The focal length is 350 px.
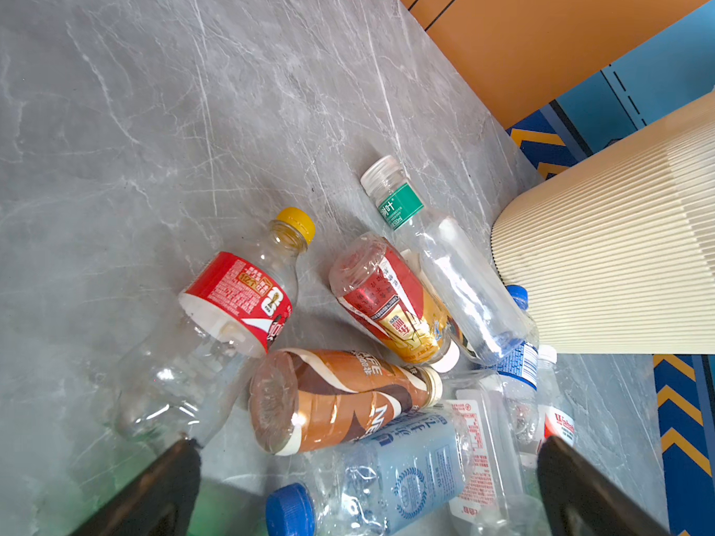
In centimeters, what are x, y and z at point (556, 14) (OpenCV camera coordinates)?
(25.9, -30.8, 43.7)

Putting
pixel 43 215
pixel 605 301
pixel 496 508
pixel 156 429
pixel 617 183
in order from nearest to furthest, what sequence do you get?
pixel 156 429 → pixel 43 215 → pixel 496 508 → pixel 617 183 → pixel 605 301

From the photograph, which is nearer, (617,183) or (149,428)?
(149,428)

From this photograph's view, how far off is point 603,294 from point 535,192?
0.156 m

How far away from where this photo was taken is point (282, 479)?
252mm

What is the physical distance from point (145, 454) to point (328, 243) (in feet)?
0.617

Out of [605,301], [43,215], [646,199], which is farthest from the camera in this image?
[605,301]

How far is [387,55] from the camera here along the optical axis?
16.93 inches

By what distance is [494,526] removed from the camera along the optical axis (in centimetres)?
28.1

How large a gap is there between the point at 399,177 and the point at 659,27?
1.290 feet

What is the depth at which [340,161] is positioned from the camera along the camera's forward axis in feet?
1.142

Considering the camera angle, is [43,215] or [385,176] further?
[385,176]

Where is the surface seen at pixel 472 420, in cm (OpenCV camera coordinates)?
(9.8, 12.0, 29.8)

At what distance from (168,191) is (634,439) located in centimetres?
75.1

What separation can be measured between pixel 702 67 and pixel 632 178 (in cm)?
25.3

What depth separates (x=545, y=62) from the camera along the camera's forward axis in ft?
1.589

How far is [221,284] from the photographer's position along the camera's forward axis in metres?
0.200

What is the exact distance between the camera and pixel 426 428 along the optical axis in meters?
0.269

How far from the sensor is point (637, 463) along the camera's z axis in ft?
1.848

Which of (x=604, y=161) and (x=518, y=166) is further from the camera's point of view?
(x=518, y=166)

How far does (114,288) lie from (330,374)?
0.140 meters

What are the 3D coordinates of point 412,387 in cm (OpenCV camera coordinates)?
(4.5, 8.9, 28.5)

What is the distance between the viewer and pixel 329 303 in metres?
0.306
